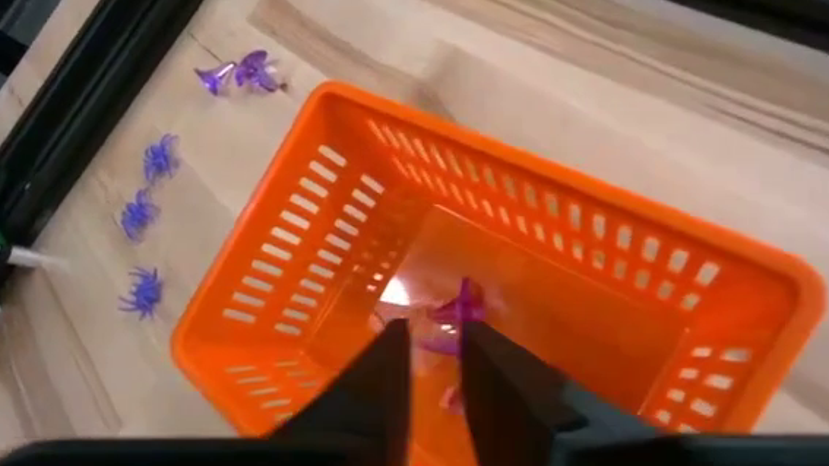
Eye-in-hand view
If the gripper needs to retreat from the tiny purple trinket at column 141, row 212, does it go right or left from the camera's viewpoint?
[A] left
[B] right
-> B
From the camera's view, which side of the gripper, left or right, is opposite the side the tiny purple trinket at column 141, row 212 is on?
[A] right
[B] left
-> A
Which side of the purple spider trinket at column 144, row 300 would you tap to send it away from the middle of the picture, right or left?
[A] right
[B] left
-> A
